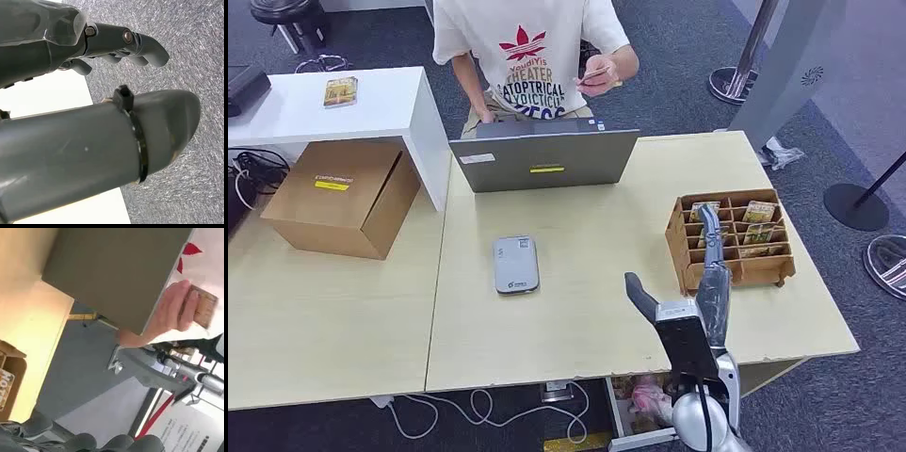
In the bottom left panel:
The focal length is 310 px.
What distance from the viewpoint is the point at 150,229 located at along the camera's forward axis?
0.48 metres

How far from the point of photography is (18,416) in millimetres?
661

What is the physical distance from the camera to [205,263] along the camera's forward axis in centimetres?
88.9

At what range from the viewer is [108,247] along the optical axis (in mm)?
514

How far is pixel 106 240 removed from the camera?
1.709 ft

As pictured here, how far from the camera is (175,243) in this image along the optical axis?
1.494 ft

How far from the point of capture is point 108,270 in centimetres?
51.2

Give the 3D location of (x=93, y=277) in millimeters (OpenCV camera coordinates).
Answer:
(-32, -104, 527)

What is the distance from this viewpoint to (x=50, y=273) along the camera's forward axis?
0.57 metres

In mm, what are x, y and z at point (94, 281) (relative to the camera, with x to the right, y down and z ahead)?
(-31, -98, 525)

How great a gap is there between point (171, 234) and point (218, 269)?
471mm

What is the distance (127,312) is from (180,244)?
0.12 meters

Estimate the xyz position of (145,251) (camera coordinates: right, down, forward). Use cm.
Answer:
(5.0, -13.2, 47.9)

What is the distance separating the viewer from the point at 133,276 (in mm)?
488
